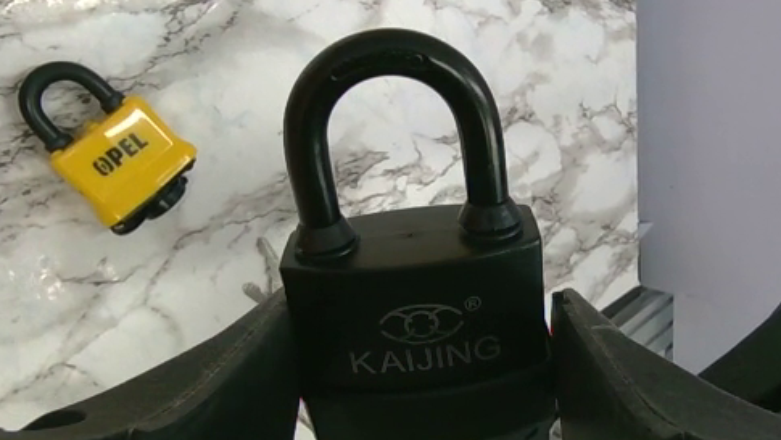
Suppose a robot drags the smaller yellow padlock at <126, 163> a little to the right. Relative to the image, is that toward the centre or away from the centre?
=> Toward the centre.
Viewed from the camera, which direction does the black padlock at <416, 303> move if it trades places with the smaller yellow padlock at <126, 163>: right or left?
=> Left.
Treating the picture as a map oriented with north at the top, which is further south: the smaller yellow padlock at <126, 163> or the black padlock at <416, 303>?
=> The black padlock.
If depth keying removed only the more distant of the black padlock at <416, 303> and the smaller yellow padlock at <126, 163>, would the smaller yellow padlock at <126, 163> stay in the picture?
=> No.
